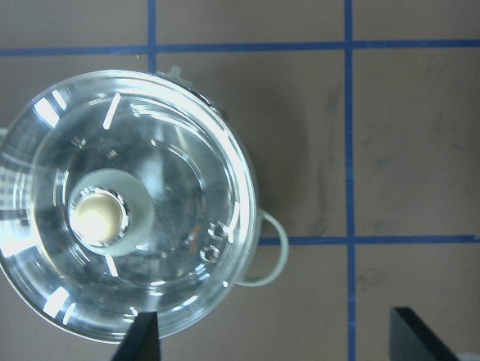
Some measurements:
To line the hand up with the lid, how far left or right, and how far up or down?
You'd go 105 mm left and 23 mm up.
tcp to the lid along the approach axis, how far
It's 138 mm.
